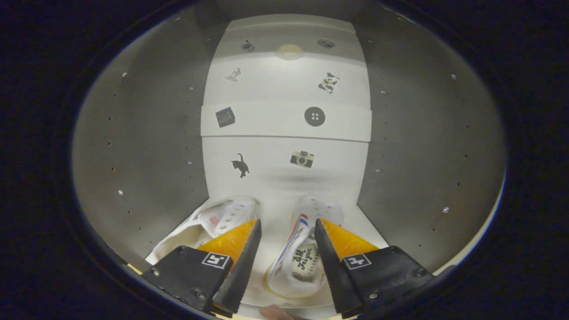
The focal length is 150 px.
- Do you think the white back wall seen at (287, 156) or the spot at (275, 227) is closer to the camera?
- The spot at (275, 227).
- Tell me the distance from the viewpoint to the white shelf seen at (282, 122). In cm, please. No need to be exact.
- Around 27 centimetres.
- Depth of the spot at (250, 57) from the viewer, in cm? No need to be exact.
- Around 24 centimetres.
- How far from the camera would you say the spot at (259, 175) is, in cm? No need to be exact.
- Around 29 centimetres.
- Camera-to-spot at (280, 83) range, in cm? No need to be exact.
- Around 25 centimetres.
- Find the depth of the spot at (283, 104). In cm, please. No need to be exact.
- Around 26 centimetres.
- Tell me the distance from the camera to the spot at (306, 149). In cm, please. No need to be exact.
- Around 27 centimetres.
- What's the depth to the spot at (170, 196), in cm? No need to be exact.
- Around 18 centimetres.
